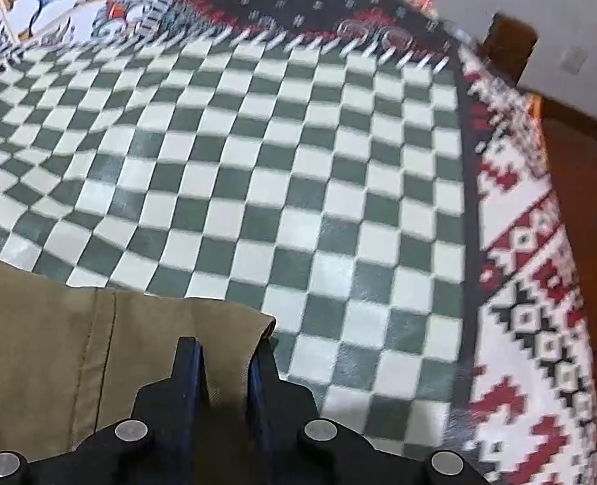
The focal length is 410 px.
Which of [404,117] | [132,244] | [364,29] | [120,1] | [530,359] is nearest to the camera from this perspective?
[530,359]

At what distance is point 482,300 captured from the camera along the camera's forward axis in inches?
5.48

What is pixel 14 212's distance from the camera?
13.7 centimetres

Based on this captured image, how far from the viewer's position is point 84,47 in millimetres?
215

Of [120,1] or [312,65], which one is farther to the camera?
[120,1]

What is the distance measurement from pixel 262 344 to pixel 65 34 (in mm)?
250

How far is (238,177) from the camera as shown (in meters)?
0.164

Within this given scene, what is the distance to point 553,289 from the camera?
0.445ft

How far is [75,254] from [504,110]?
21.3cm

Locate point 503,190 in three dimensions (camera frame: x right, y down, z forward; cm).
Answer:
(8.9, -2.2, 16.0)

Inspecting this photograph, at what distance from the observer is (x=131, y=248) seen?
15.1 cm

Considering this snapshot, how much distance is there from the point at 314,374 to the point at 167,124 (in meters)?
0.126

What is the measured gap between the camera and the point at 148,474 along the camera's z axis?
0.064 metres

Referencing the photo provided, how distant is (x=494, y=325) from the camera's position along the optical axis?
0.133 meters

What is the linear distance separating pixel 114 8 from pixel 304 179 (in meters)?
0.197

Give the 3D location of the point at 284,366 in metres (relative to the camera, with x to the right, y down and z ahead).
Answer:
(-0.004, 0.041, 0.133)

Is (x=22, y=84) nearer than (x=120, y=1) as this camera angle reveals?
Yes

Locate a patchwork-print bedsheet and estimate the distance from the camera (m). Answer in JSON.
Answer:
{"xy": [204, 184], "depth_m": 0.163}
